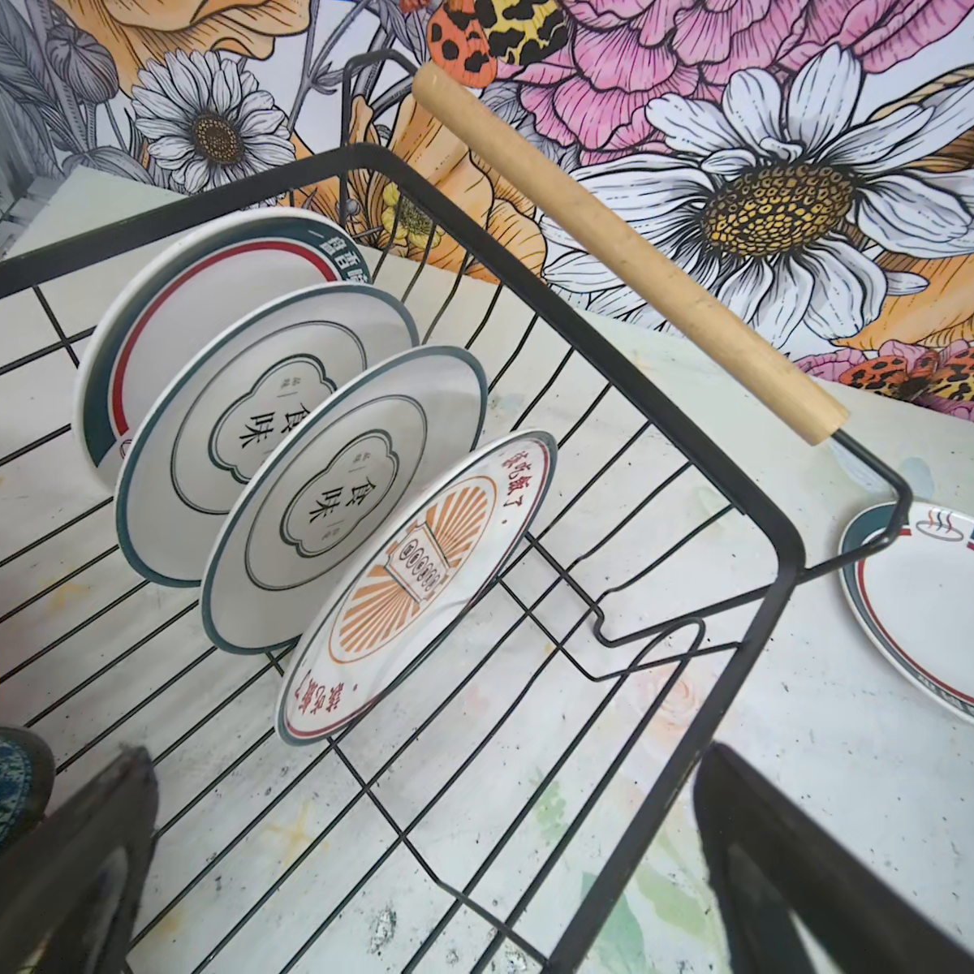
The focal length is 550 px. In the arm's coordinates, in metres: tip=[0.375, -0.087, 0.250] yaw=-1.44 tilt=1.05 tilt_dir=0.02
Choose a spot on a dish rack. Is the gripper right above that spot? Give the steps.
Dish rack: at (622, 252)
Spot straight below the gripper: (337, 826)
Error right in the picture ~ 0.097 m
Error up in the picture ~ 0.201 m
Picture right, in the arm's axes = (cos(yaw), sin(yaw)) = (cos(-1.44), sin(-1.44)) = (0.130, -0.991)
Picture up, in the arm's axes = (-sin(yaw), cos(yaw)) = (0.991, 0.130)
Move = error right * picture right + error up * picture up = 0.097 * (0.130, -0.991) + 0.201 * (0.991, 0.130) = (0.212, -0.070) m
Goal = tip + move = (0.375, -0.087) + (0.212, -0.070) = (0.587, -0.157) m
Distance to move = sqrt(0.212**2 + (-0.070)**2) = 0.223 m
Lined up (within 0.02 m)? 0.223 >= 0.02, so no
